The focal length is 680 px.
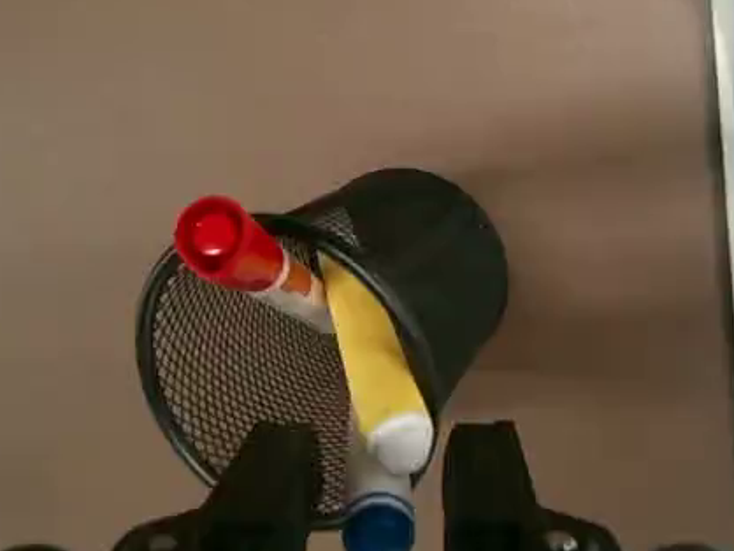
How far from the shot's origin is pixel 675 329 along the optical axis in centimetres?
22.7

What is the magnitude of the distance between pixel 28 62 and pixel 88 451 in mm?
194

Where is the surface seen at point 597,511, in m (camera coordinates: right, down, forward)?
(0.090, 0.092, 0.260)

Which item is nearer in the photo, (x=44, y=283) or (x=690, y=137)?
(x=690, y=137)

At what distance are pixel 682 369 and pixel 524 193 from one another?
0.272 ft

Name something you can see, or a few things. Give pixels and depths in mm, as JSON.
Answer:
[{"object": "blue pen", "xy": [376, 530], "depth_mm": 141}]

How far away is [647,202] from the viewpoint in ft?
0.715

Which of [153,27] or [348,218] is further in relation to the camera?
[153,27]

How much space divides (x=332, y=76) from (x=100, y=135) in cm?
11.5

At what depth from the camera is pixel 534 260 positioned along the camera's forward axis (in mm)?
240

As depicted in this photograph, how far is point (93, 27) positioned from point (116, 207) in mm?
77

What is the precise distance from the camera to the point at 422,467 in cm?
15.4

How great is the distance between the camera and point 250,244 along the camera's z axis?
0.459ft

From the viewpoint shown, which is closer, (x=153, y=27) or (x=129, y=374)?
(x=153, y=27)

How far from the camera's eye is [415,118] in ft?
0.792

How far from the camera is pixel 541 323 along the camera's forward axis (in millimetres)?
246

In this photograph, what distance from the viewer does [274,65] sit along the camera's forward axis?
0.257 m

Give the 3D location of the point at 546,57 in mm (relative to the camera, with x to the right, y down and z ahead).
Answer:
(59, -72, 217)
